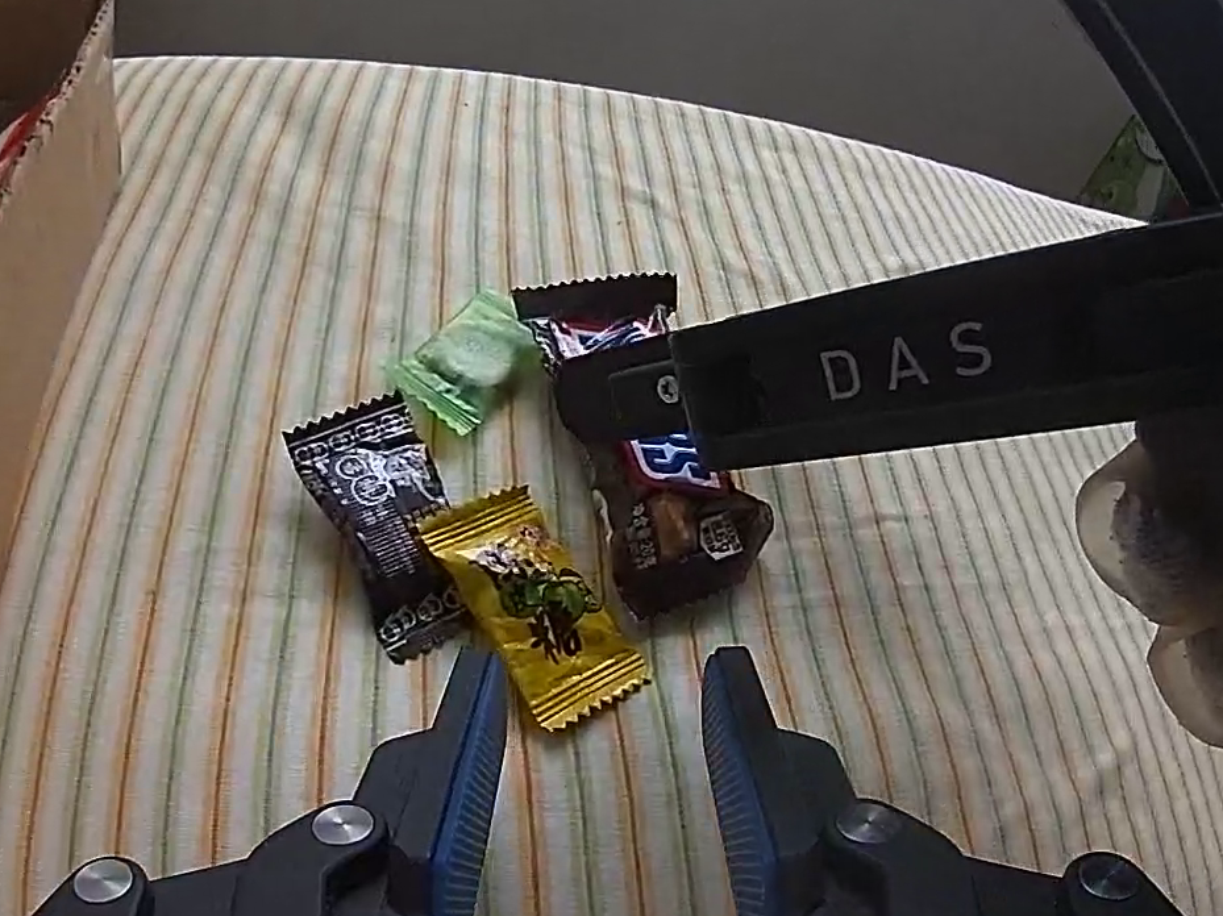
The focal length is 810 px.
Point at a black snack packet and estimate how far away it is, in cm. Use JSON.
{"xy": [367, 470], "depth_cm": 15.6}
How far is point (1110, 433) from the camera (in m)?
0.251
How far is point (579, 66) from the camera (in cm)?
69.3
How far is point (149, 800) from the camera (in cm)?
11.5
